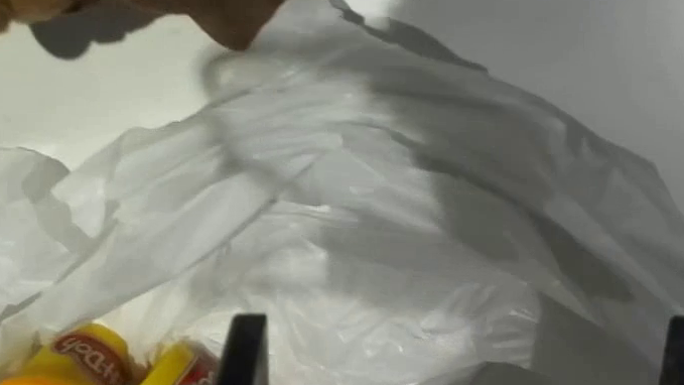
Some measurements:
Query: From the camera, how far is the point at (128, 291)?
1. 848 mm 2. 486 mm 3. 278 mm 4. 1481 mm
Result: 3. 278 mm
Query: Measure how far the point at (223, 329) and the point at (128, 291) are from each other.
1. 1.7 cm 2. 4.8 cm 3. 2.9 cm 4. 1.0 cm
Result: 2. 4.8 cm
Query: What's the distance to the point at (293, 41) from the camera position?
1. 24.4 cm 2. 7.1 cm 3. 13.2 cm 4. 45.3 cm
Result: 1. 24.4 cm
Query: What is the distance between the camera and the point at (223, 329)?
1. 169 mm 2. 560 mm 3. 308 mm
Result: 3. 308 mm
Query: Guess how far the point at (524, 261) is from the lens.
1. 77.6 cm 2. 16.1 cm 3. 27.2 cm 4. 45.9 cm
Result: 3. 27.2 cm
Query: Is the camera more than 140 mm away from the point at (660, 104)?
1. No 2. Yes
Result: 2. Yes
